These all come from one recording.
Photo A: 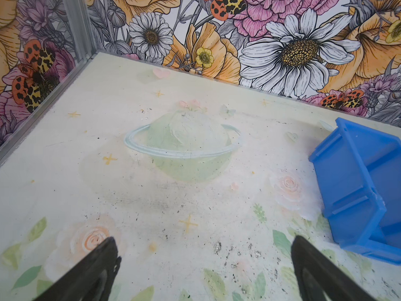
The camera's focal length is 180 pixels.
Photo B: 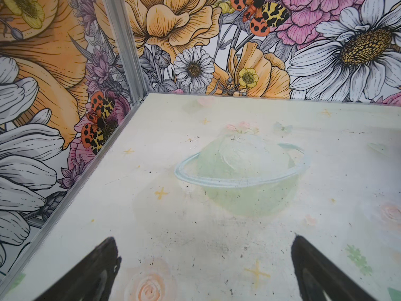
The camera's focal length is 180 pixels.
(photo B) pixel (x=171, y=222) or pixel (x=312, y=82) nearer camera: Pixel (x=171, y=222).
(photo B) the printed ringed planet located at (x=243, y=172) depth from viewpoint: 342 millimetres.
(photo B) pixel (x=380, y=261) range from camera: 231 millimetres.
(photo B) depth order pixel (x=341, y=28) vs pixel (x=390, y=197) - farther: Pixel (x=341, y=28).
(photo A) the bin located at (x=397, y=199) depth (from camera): 356 millimetres.
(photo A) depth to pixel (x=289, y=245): 313 millimetres.
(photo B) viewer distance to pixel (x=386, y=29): 396 millimetres.
